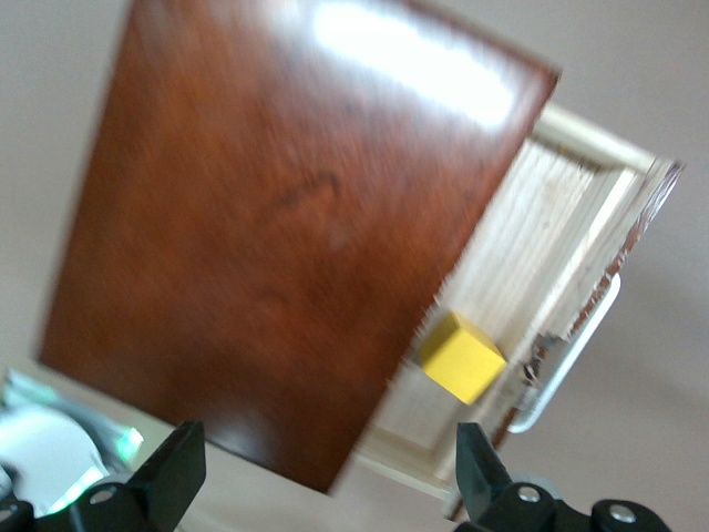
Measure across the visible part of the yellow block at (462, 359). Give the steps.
True size ≈ 6.3 cm
Edges: (430, 333), (491, 382)
Size in pixels = √((491 - 430)² + (382 - 333)²) = 78 px
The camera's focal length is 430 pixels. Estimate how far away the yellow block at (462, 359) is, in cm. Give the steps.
Depth = focal length × true size / size in pixels = 430 × 6.3 / 78 = 34.7 cm
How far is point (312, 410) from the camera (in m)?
0.325
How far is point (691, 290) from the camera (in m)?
0.481
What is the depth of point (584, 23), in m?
0.427
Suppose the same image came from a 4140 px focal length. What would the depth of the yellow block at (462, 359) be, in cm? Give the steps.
Depth = focal length × true size / size in pixels = 4140 × 6.3 / 78 = 334.4 cm
